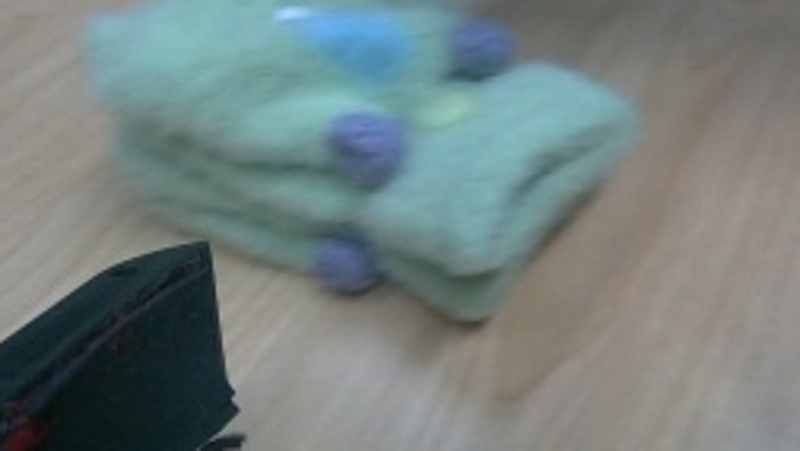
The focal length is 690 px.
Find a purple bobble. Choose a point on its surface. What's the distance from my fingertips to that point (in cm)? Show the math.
Where the fingertips would meet: at (550, 294), depth ≈ 11.4 cm
Purple bobble: at (366, 138), depth ≈ 13.9 cm
Forward = object depth - fingertip depth = 13.9 - 11.4 = 2.5 cm
Right of the fingertips ≈ -3.5 cm
Down from the fingertips ≈ -3.0 cm
Distance = √(forward² + right² + down²) = √(2.5² + (-3.5)² + (-3.0)²) = 5.2 cm
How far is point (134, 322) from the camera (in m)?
0.071
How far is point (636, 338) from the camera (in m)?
0.151
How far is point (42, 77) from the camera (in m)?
0.221
